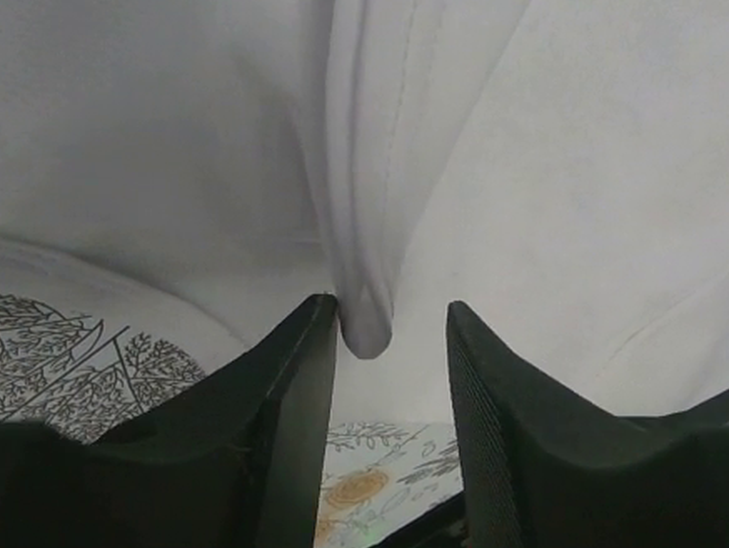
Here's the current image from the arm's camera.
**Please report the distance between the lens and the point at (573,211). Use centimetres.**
~18.6 centimetres

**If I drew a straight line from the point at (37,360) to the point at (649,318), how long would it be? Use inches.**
~8.0 inches

